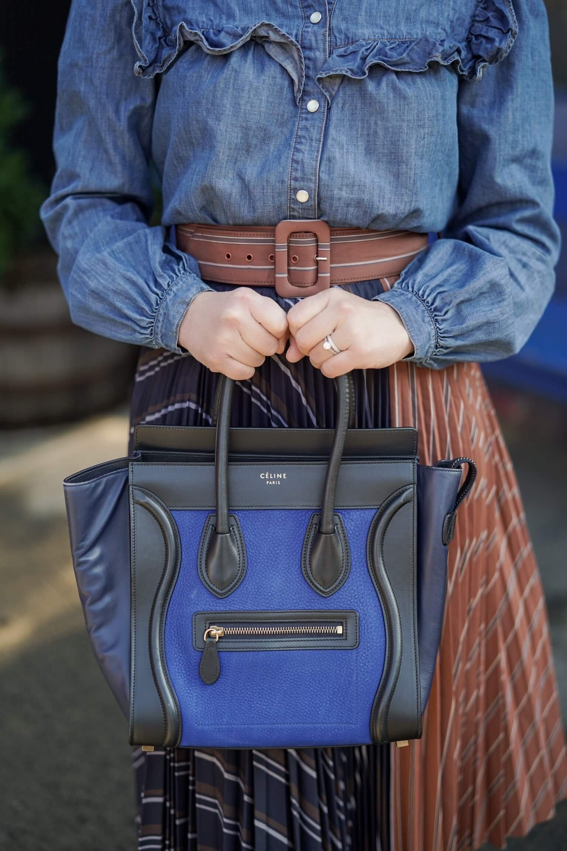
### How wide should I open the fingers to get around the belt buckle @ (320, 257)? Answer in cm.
Looks like 5.1 centimeters.

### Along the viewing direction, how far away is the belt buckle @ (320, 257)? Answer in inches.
The camera is 44.1 inches from the belt buckle @ (320, 257).

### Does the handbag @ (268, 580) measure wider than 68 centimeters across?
no

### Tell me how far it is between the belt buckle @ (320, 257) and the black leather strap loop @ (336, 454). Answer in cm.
I get 19.3 centimeters.

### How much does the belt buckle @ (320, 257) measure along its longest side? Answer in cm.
I'd put the belt buckle @ (320, 257) at 7.2 centimeters.

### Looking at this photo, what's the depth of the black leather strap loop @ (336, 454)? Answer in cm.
Its depth is about 104.8 centimeters.

